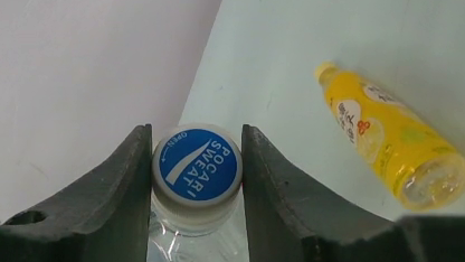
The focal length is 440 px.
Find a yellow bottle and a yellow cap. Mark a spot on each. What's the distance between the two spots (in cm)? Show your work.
Yellow bottle: pixel (424, 170), depth ≈ 37.0 cm
Yellow cap: pixel (326, 66), depth ≈ 55.2 cm
Difference across the image ≈ 10.2 cm
Depth difference = 55.2 - 37.0 = 18.2 cm
Total distance = √(difference across the image² + depth difference²) = √(10.2² + 18.2²) = 20.9 cm
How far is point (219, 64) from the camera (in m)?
0.820
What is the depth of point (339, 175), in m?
0.516
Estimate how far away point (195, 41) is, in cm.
93.4
